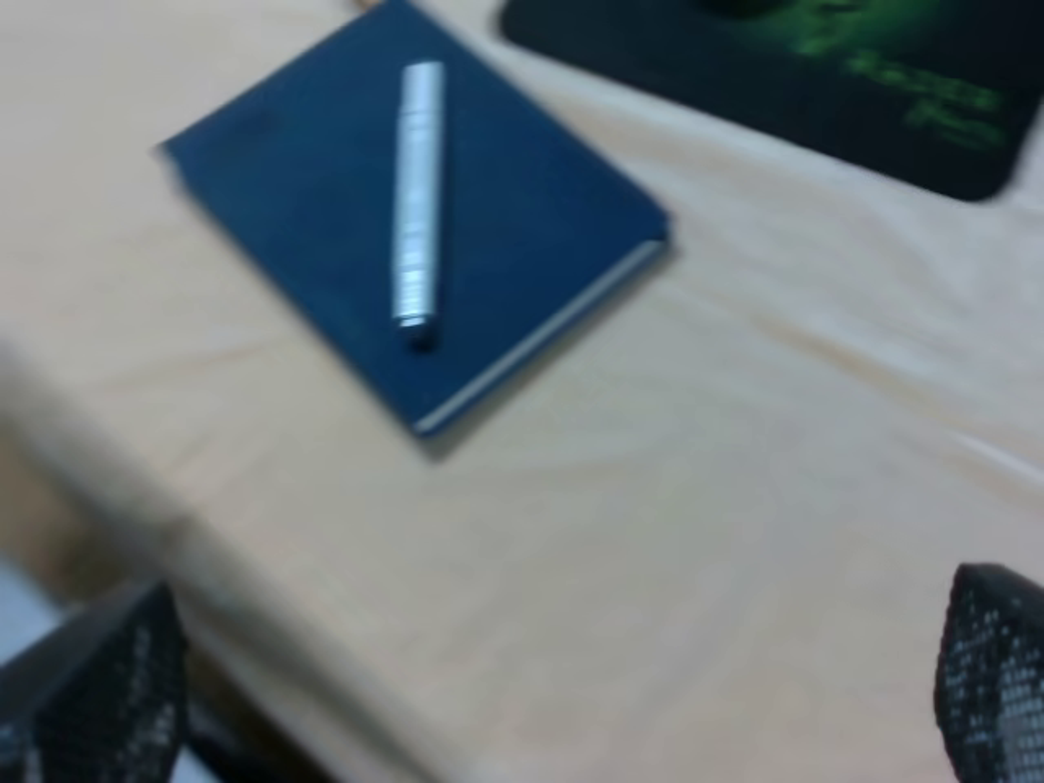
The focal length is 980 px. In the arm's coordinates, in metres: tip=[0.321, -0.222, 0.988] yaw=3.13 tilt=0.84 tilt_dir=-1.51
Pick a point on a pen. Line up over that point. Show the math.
Pen: at (418, 167)
Where the gripper would land: below the picture
Error right in the picture: about -0.069 m
Error up in the picture: about 0.264 m
Picture right, in the arm's axes = (cos(yaw), sin(yaw)) = (cos(3.13), sin(3.13)) = (-1.000, 0.012)
Picture up, in the arm's axes = (-sin(yaw), cos(yaw)) = (-0.012, -1.000)
Move = error right * picture right + error up * picture up = -0.069 * (-1.000, 0.012) + 0.264 * (-0.012, -1.000) = (0.066, -0.265) m
Goal = tip + move = (0.321, -0.222) + (0.066, -0.265) = (0.387, -0.487) m
Distance to move = sqrt(0.066^2 + (-0.265)^2) = 0.273 m
Already lined up (within 0.02 m)? 0.273 >= 0.02, so no
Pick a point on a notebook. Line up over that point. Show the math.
Notebook: at (548, 229)
Where the gripper would land: below the picture
Error right in the picture: about -0.011 m
Error up in the picture: about 0.235 m
Picture right, in the arm's axes = (cos(yaw), sin(yaw)) = (cos(3.13), sin(3.13)) = (-1.000, 0.012)
Picture up, in the arm's axes = (-sin(yaw), cos(yaw)) = (-0.012, -1.000)
Move = error right * picture right + error up * picture up = -0.011 * (-1.000, 0.012) + 0.235 * (-0.012, -1.000) = (0.008, -0.235) m
Goal = tip + move = (0.321, -0.222) + (0.008, -0.235) = (0.329, -0.457) m
Distance to move = sqrt(0.008^2 + (-0.235)^2) = 0.235 m
Already lined up (within 0.02 m)? 0.235 >= 0.02, so no
